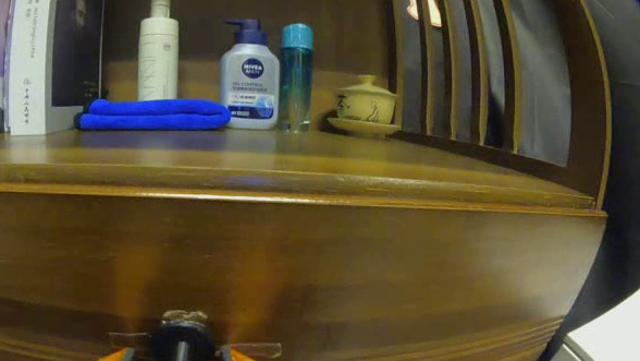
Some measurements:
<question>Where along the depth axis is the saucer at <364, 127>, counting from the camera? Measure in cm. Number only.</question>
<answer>38.7</answer>
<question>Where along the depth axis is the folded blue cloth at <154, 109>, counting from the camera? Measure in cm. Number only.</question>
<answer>26.8</answer>
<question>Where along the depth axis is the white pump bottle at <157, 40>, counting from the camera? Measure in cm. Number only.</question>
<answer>30.4</answer>
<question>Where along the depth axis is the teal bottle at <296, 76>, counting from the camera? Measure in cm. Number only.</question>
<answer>36.5</answer>
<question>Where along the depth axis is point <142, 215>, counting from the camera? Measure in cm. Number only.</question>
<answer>10.7</answer>
